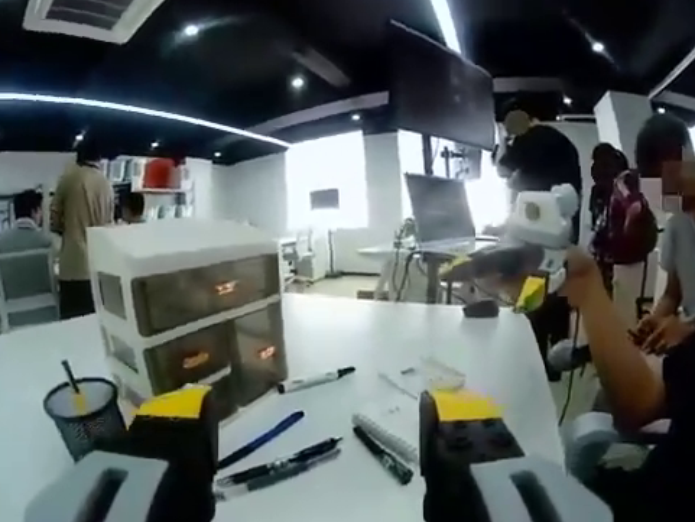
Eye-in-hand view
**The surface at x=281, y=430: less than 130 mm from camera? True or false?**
False.

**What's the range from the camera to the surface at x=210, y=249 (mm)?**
Around 303 mm.

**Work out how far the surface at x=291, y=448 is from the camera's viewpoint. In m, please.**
Around 0.286 m.

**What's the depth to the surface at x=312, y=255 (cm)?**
That's 473.4 cm.

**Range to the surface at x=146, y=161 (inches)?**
That's 166.7 in.

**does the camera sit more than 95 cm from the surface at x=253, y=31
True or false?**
True.

